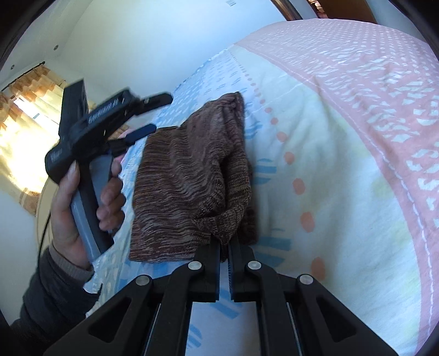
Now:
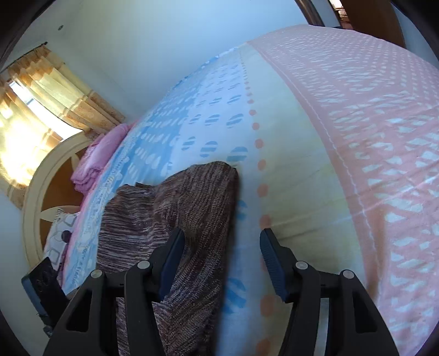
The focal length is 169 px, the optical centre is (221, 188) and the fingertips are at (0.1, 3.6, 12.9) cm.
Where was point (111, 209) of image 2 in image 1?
[150, 146]
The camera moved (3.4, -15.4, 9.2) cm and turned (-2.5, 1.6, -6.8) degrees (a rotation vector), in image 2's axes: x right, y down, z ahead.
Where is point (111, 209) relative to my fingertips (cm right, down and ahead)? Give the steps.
In image 1: (150, 146)
Lens distortion: too large to triangulate
Estimated depth ≈ 20.1 cm
Right of the camera ≈ -15.6 cm
Down from the camera ≈ 3.0 cm
Offset = (right, down, depth) - fingertips = (-15.6, 3.0, 20.1) - (0.1, 3.6, 12.9) = (-15.7, -0.6, 7.2) cm
If I closed now, would that point be between the fingertips? no
